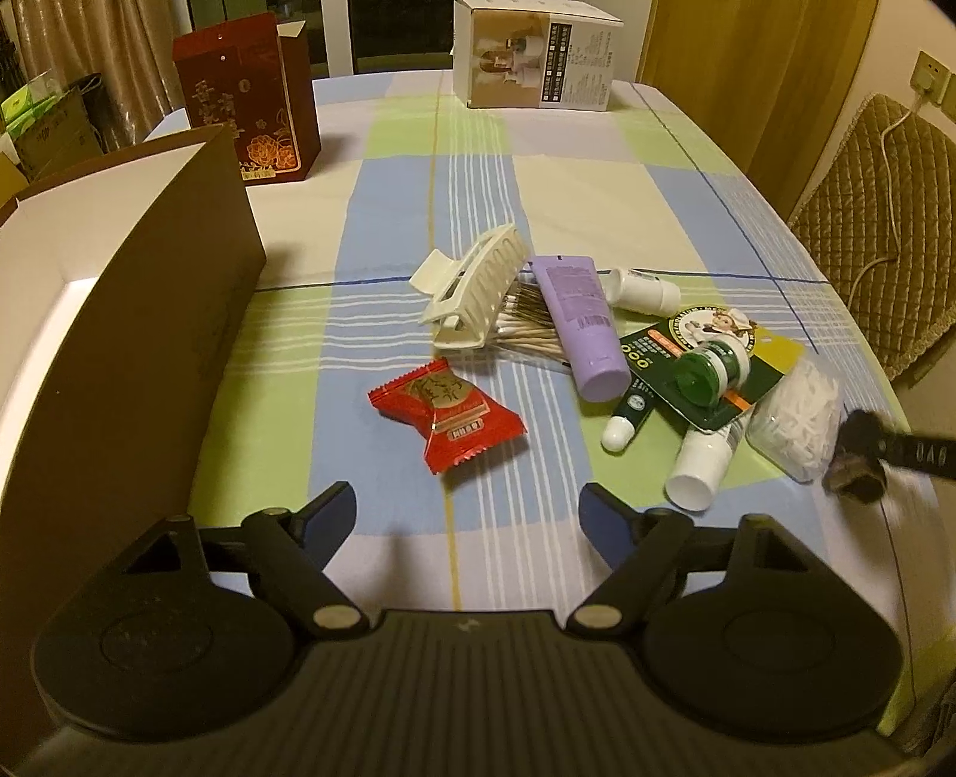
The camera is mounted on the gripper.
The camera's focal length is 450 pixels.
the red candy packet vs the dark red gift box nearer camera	The red candy packet
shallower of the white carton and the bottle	The bottle
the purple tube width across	3.2 cm
